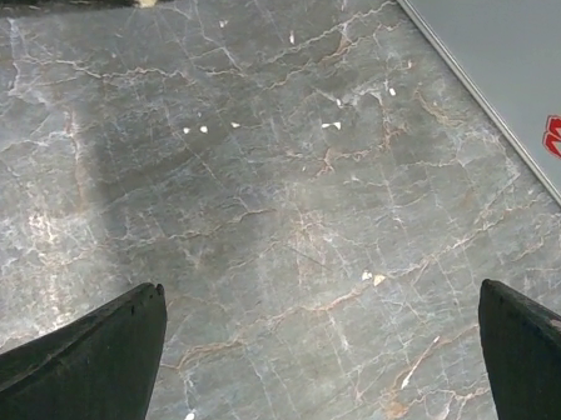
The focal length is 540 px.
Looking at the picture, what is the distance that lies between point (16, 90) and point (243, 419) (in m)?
0.17

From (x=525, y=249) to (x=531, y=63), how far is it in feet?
0.39

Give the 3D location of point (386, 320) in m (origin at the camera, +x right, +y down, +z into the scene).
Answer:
(0.054, 0.056, 0.270)

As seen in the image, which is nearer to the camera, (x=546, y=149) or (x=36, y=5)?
(x=36, y=5)

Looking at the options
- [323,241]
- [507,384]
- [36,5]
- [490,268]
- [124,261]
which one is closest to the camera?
[507,384]

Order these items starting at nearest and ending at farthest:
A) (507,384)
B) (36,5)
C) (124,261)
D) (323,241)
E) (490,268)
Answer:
1. (507,384)
2. (36,5)
3. (124,261)
4. (323,241)
5. (490,268)

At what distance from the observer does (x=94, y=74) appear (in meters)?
0.22

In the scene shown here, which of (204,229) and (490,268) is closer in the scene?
(204,229)

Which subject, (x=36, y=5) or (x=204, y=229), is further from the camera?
(x=204, y=229)

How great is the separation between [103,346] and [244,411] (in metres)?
0.17

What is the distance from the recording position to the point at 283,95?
24.3 cm

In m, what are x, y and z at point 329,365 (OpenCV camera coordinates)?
(0.025, 0.078, 0.266)

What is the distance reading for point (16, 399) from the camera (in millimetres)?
80

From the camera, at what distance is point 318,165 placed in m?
0.25

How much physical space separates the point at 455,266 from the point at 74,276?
0.597 ft

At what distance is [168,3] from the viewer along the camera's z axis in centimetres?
22.6

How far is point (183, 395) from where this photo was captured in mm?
251

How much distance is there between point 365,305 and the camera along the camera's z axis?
266 millimetres

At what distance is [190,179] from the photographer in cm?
23.8

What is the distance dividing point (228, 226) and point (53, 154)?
0.251 feet

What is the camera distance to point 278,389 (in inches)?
10.30

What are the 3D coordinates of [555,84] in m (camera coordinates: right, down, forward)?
(0.107, -0.049, 0.203)

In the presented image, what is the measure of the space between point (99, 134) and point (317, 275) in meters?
0.11
